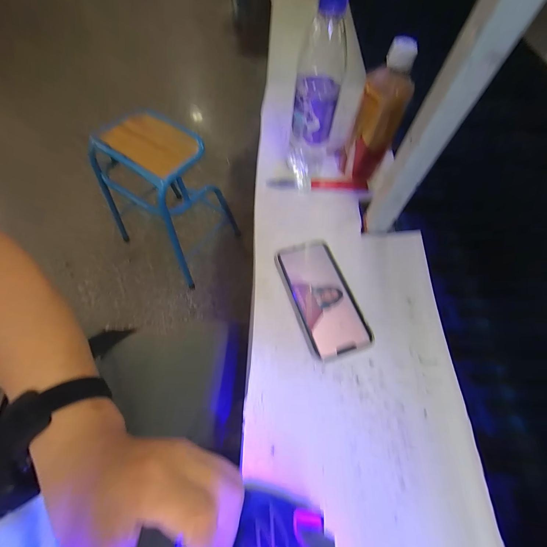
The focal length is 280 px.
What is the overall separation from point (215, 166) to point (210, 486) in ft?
4.638

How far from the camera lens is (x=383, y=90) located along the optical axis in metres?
0.361

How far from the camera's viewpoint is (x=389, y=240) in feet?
1.358

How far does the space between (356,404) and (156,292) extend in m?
1.028

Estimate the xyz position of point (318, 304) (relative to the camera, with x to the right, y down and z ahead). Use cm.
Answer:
(5.8, 4.0, 36.5)

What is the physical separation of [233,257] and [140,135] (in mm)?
525

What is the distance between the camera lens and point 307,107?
0.383 meters

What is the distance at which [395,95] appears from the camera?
1.190ft

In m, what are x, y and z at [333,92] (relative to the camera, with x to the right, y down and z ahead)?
(0.082, -0.249, 0.387)

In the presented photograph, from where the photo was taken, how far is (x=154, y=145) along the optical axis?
2.929 feet

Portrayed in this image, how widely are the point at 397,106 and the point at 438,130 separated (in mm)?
125

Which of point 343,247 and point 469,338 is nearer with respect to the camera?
point 343,247

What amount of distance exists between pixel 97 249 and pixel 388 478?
1290 millimetres

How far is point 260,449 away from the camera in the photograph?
0.299m

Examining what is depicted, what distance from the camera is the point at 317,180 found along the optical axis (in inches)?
18.63

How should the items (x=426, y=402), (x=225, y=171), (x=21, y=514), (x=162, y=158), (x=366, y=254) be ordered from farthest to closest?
1. (x=225, y=171)
2. (x=162, y=158)
3. (x=366, y=254)
4. (x=426, y=402)
5. (x=21, y=514)

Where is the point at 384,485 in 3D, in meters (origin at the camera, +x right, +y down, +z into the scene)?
(0.116, 0.221, 0.292)

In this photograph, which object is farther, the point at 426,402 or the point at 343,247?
the point at 343,247

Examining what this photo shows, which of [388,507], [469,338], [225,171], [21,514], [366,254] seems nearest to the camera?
[21,514]

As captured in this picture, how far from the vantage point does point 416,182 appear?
35.2 cm

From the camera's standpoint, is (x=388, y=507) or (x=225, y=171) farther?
(x=225, y=171)

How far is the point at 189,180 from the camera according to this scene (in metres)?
1.359

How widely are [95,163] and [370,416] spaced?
1041 millimetres
